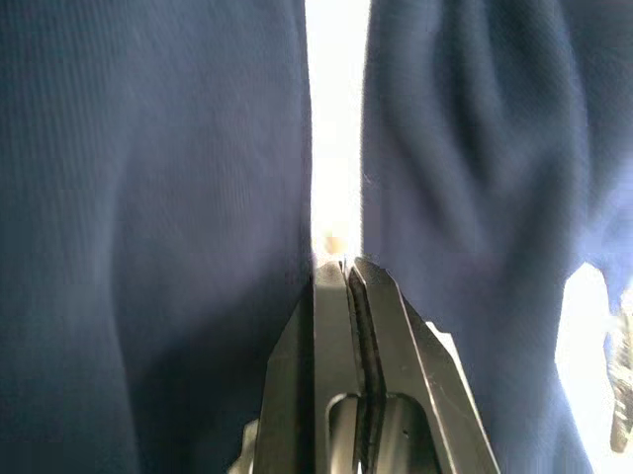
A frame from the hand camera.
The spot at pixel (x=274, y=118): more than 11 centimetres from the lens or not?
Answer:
No
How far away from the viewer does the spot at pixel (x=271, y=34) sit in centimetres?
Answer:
8.2 centimetres
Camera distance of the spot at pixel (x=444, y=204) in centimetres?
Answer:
10.0 centimetres
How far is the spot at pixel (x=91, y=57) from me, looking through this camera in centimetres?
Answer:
6.2 centimetres
